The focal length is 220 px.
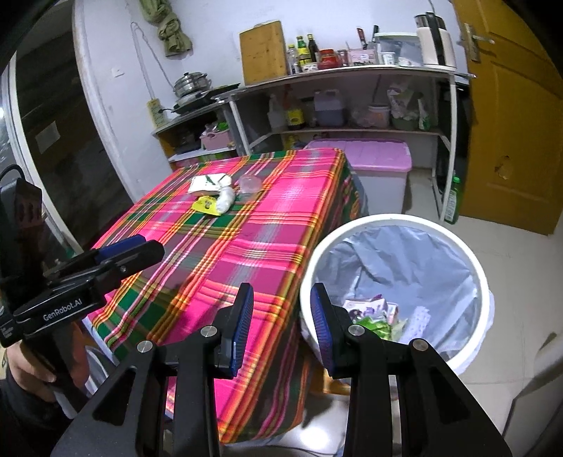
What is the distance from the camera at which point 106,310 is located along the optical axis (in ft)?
0.818

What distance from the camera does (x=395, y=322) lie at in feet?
0.925

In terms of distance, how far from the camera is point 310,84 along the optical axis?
3.332ft

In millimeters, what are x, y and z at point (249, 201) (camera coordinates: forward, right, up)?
(384, -56, 62)

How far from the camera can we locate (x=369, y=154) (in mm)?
859

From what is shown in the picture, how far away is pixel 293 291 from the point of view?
0.746ft

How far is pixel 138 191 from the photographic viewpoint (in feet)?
4.182

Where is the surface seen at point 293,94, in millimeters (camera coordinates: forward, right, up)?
(1065, 80, 825)

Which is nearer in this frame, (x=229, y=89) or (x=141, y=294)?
(x=141, y=294)

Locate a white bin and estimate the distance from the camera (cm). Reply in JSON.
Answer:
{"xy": [398, 225], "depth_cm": 29.7}

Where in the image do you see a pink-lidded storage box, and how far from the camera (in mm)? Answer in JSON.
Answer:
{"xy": [377, 158], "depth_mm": 812}

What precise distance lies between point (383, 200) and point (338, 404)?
811mm

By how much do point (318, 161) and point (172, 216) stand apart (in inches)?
13.41

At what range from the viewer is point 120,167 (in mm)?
1145

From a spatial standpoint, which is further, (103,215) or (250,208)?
(103,215)

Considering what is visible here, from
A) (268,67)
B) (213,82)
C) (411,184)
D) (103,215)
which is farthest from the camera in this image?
(103,215)

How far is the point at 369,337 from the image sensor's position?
0.231 ft

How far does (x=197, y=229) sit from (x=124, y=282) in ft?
0.544

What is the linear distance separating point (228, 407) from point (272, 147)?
54.29 inches
